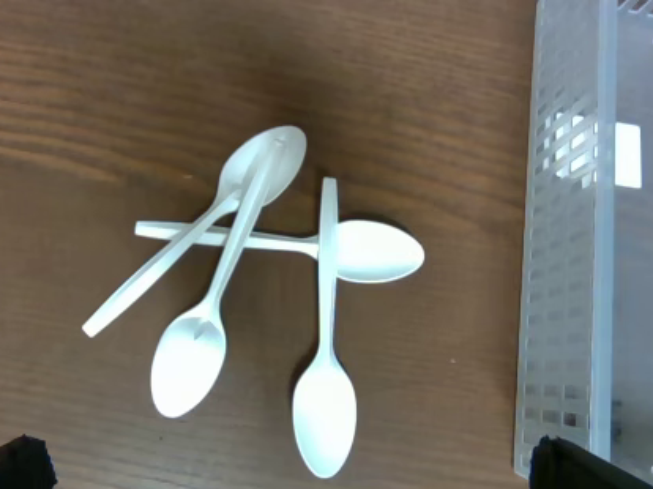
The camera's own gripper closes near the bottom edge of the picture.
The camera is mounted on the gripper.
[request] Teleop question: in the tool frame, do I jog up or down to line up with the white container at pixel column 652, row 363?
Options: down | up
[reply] down
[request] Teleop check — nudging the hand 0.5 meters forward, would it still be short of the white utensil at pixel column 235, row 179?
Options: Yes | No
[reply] No
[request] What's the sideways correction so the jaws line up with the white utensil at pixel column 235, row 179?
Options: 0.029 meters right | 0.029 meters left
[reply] 0.029 meters left
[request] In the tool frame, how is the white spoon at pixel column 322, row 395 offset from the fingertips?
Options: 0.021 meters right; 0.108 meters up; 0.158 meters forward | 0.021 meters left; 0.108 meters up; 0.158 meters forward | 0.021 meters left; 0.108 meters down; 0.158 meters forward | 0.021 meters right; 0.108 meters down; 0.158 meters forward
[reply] 0.021 meters right; 0.108 meters down; 0.158 meters forward
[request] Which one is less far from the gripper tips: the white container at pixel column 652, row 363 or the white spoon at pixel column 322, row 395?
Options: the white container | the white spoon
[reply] the white spoon
